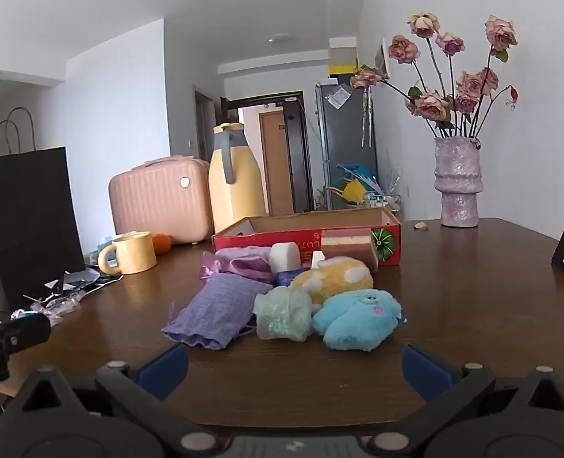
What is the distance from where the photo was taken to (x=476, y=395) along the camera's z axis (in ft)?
0.22

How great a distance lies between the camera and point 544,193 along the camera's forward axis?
0.64 meters

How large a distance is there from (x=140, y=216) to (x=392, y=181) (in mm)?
2253

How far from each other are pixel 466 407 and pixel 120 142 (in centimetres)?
359.9

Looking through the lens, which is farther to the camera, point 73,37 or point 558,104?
point 73,37

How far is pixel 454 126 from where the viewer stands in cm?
74.3

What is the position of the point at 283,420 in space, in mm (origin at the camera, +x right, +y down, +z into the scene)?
(0, 142, 216)

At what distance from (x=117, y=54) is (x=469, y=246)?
146.73 inches

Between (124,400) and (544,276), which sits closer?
(124,400)

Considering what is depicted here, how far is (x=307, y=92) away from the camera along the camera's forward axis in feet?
15.83

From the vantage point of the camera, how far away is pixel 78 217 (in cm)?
329.0

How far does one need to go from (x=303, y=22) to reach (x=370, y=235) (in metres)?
3.88

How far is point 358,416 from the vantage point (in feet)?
0.69

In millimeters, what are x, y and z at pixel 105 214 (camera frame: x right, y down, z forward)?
(-1929, -205, 3239)

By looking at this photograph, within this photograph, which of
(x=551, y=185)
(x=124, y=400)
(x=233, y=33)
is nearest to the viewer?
(x=124, y=400)

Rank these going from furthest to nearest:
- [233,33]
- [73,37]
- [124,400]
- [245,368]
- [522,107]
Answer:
[233,33] → [73,37] → [522,107] → [245,368] → [124,400]

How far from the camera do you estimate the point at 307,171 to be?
5.09 metres

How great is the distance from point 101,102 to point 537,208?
3755 millimetres

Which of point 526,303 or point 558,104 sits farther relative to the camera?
point 558,104

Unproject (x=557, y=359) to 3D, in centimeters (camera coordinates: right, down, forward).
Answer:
(26.0, 11.5, 21.1)

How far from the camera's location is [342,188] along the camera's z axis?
3.27 meters

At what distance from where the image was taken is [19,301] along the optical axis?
0.52m

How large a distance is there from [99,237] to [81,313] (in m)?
3.30
